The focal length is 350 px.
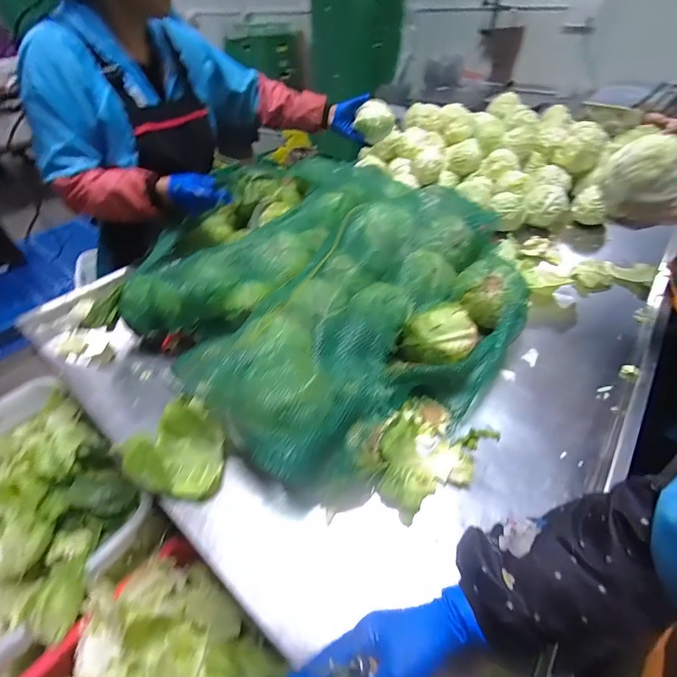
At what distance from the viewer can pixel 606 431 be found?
0.592m

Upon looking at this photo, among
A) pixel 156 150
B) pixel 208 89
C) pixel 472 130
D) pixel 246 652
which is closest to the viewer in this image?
pixel 246 652

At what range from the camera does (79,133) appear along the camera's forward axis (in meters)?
0.755

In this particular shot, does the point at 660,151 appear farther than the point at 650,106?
No

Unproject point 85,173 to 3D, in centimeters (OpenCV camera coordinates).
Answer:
(-58.6, -38.3, 80.2)

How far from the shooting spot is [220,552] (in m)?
0.486

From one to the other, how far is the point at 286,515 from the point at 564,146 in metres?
1.422

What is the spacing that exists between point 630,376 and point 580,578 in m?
0.557

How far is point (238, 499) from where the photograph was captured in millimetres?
537

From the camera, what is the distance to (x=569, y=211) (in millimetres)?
1092

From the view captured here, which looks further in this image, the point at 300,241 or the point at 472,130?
the point at 472,130

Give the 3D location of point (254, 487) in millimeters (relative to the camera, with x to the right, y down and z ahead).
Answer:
(-134, 237, 550)

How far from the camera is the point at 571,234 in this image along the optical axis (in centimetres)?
108.6

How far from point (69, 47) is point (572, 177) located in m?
1.461

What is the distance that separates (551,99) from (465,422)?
233.4cm

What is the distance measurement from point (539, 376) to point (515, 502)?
10.74 inches

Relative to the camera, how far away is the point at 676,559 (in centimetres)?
25.0

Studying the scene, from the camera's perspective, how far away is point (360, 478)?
0.538m

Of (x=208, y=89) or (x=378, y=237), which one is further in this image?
(x=208, y=89)

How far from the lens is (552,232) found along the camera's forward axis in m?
1.135

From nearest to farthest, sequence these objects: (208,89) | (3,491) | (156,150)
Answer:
1. (3,491)
2. (156,150)
3. (208,89)

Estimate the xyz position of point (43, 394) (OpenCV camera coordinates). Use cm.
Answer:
(-90.6, 17.3, 106.3)

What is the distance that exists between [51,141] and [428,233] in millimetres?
855
